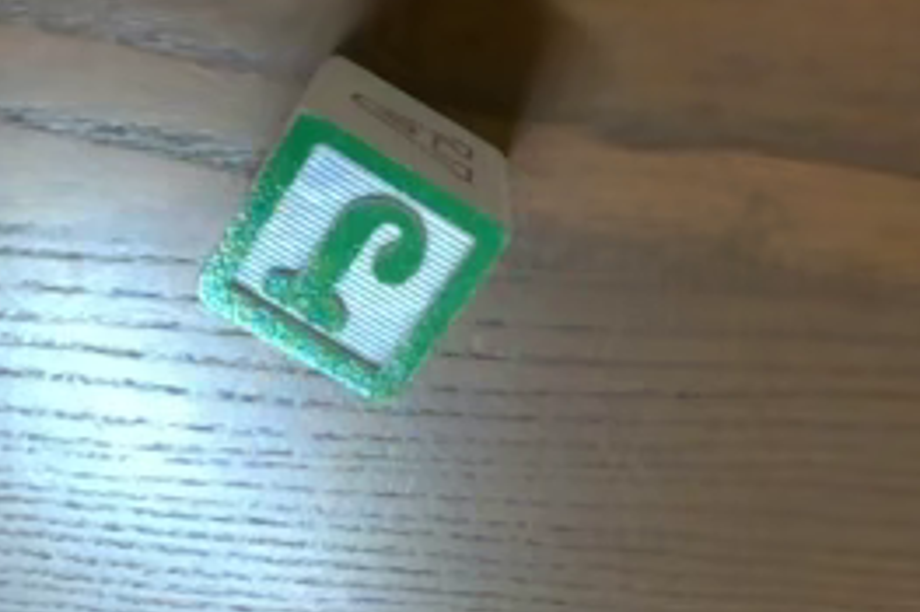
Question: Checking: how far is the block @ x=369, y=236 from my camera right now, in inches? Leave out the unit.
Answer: 5

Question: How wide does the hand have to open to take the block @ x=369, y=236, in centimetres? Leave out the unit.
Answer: 3

